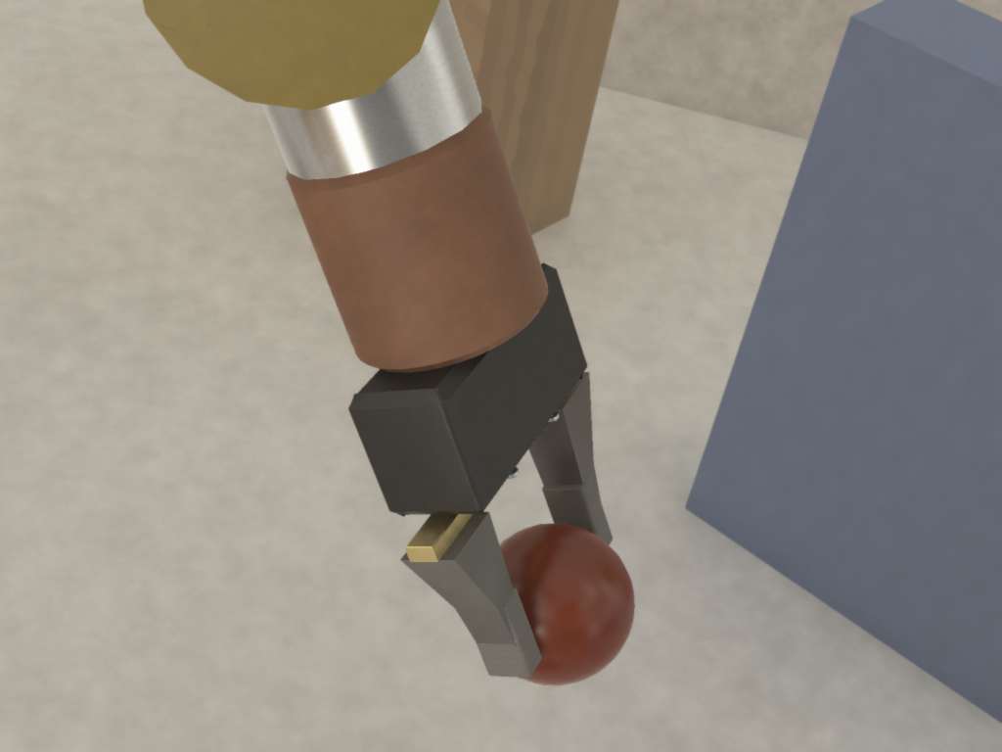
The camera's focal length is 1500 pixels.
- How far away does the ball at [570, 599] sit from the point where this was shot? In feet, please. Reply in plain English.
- The ball at [570, 599] is at a depth of 1.6 feet.
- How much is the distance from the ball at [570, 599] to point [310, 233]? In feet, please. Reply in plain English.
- The distance from the ball at [570, 599] to point [310, 233] is 0.5 feet.
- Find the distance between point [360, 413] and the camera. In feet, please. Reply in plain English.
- Relative to the camera, point [360, 413] sits at a depth of 1.5 feet.
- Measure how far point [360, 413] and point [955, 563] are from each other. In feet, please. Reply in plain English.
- The actual distance between point [360, 413] and point [955, 563] is close to 6.3 feet.
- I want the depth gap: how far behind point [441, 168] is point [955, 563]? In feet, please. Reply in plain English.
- The difference in camera distance, point [955, 563] minus point [441, 168], is 5.9 feet.
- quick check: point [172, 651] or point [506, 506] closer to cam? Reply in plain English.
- Of point [172, 651] and point [506, 506], nearest the camera position is point [172, 651].
